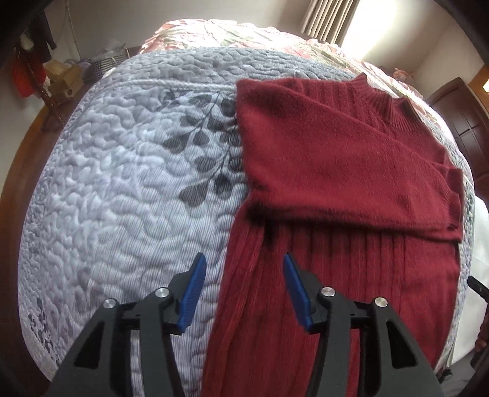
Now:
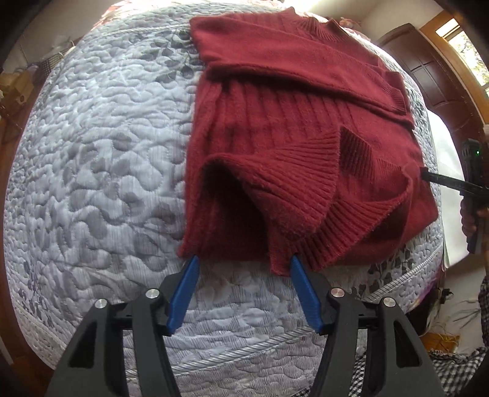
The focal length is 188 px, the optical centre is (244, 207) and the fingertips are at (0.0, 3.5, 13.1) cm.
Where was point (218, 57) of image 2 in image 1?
[266, 182]
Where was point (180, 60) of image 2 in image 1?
[217, 160]
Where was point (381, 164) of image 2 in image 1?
[414, 310]
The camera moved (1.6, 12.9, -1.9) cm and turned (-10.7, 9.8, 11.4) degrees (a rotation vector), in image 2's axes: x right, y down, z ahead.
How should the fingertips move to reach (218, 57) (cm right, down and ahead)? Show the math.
Same point in image 1: (266, 182)
Lens distortion: too large to triangulate
Estimated depth ≈ 17.0 cm
Right of the camera ≈ -3.2 cm
Down from the camera ≈ -18.1 cm
Offset = (right, down, depth) − fingertips = (-3.2, -18.1, 17.0) − (0.0, 3.5, 13.1) = (-3.2, -21.6, 3.9) cm
Would the fingertips close on that exact spot? no
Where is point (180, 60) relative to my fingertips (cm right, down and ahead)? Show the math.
Same point in image 1: (217, 160)
Lens distortion: too large to triangulate
Estimated depth ≈ 18.7 cm
Right of the camera ≈ -8.8 cm
Down from the camera ≈ -20.2 cm
Offset = (right, down, depth) − fingertips = (-8.8, -20.2, 18.7) − (0.0, 3.5, 13.1) = (-8.8, -23.7, 5.6) cm
Would the fingertips close on that exact spot? no
